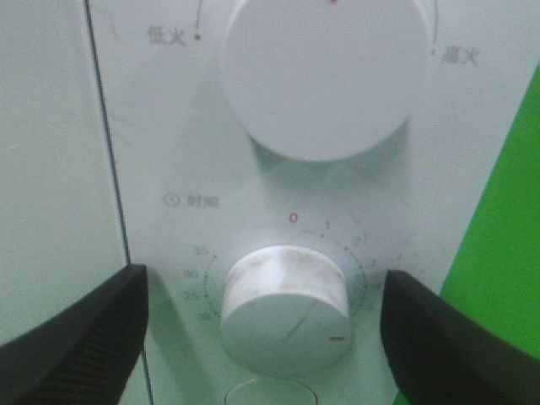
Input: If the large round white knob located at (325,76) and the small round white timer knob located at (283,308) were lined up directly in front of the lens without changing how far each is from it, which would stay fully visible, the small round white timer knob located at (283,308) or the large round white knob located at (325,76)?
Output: the large round white knob
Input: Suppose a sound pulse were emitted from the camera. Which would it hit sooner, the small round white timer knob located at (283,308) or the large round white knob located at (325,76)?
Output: the large round white knob
